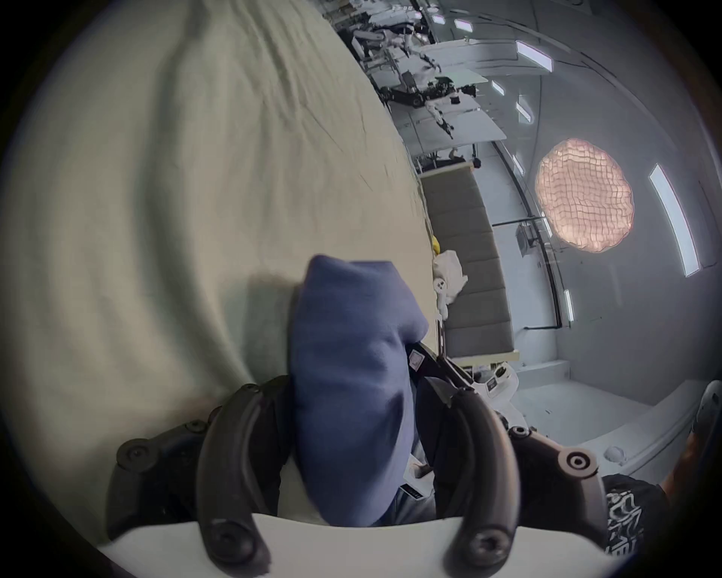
Query: Please determine whether pixel (430, 250) is closer to the camera than pixel (243, 134).
Result: nope
Query: So which is further, pixel (405, 116) or pixel (335, 276)?
Result: Between pixel (405, 116) and pixel (335, 276), the more distant from the lens is pixel (405, 116).
Query: Can you tell how much farther the camera is from pixel (345, 221) than from pixel (285, 367)?
Result: Measured from the camera, pixel (345, 221) sits behind pixel (285, 367) by 9.2 cm.
Query: depth from camera for pixel (369, 450)
Result: Along the camera's viewing axis, pixel (369, 450) is 8.5 cm out.
Query: Can you estimate how far pixel (285, 367) is from pixel (243, 134)?
Result: Straight-line distance, pixel (243, 134) to pixel (285, 367): 14.3 cm.
Query: How far apart are pixel (345, 221) and pixel (369, 450) in real space, point to point?
Result: A string stretched from pixel (345, 221) to pixel (369, 450) would measure 18.9 cm.
